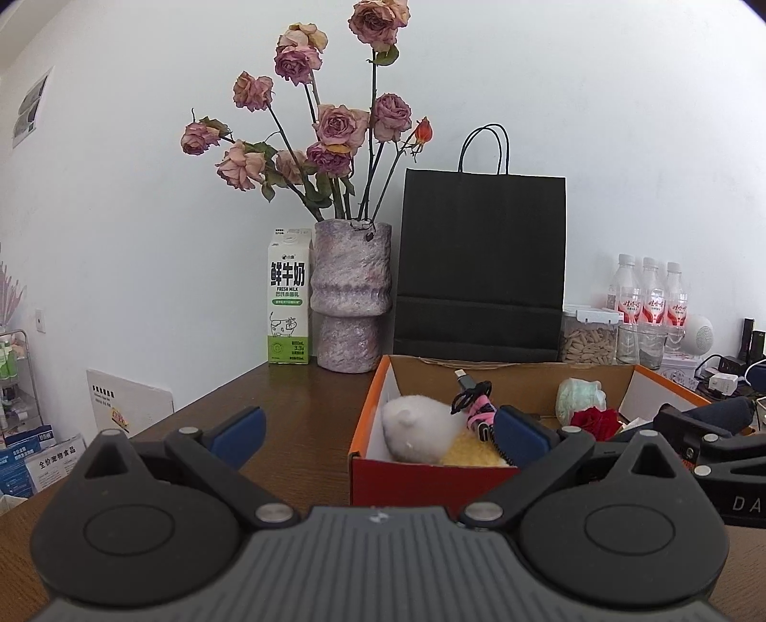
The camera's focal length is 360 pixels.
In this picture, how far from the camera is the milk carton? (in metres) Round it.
0.59

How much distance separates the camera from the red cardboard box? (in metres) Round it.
0.18

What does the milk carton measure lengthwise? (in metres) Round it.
0.23

